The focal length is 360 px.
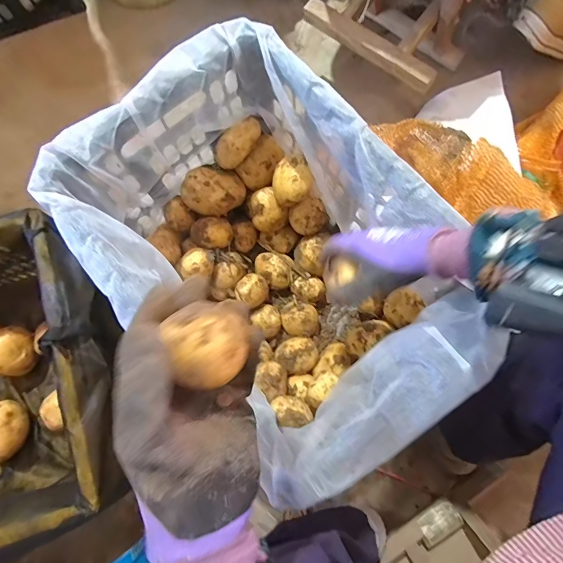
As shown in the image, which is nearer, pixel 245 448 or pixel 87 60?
pixel 245 448

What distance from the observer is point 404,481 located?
0.60 meters

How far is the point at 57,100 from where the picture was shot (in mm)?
792

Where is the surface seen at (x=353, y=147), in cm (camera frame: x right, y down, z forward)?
(9.0, -16.6, 44.9)

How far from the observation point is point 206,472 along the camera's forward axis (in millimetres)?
191

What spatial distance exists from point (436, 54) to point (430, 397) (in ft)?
2.56

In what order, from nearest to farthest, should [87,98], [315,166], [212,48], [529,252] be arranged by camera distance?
[529,252] → [212,48] → [315,166] → [87,98]

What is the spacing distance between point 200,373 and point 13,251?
1.669 feet

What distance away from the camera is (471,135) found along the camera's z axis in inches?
26.83

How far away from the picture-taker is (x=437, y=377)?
0.35 meters

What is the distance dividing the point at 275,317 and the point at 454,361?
0.33 meters

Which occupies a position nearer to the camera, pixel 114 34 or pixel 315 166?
pixel 315 166

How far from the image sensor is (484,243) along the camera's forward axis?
0.28m

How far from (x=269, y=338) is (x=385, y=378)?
0.898 feet

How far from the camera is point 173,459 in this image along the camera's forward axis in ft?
0.60

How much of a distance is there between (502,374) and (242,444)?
0.32m

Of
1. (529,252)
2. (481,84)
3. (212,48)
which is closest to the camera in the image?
(529,252)

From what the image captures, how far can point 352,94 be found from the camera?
0.80 m

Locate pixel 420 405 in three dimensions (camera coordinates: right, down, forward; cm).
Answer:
(13.6, 12.2, 34.6)

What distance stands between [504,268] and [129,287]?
0.36 meters

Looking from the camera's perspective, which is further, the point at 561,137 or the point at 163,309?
the point at 561,137

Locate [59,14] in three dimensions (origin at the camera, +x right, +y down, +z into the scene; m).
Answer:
(-0.495, -0.596, 0.827)

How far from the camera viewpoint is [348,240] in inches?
15.70
